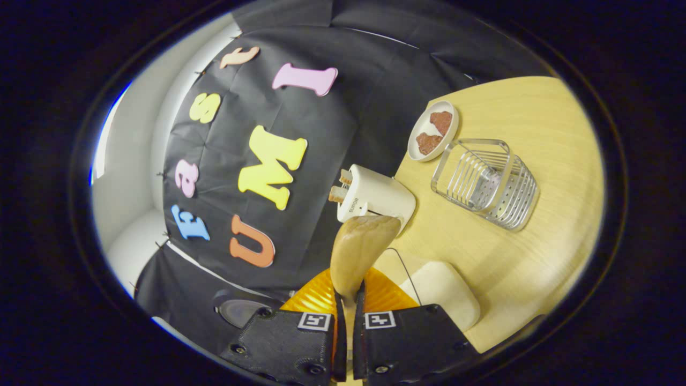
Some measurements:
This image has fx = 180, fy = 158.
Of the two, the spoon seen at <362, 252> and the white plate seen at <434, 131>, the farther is the white plate.
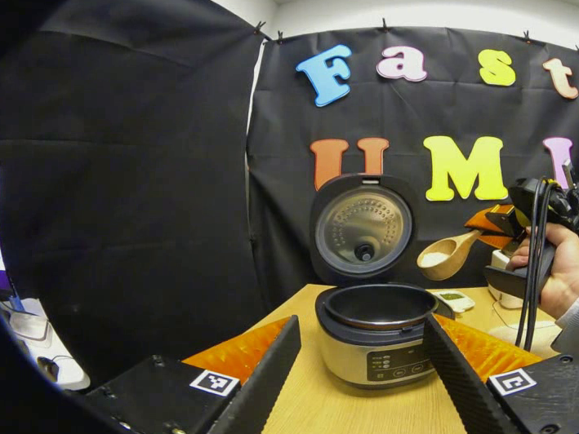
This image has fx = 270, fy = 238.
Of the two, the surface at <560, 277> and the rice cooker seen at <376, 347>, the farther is the rice cooker seen at <376, 347>.
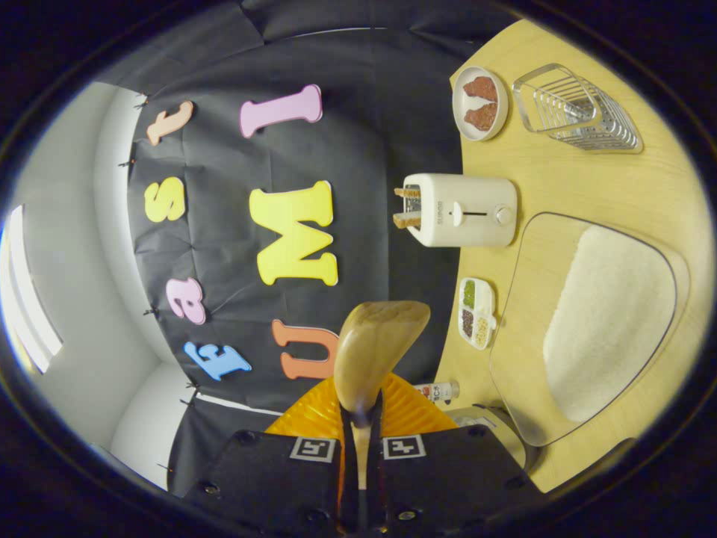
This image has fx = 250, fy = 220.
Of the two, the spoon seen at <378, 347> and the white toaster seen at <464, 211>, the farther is the white toaster.
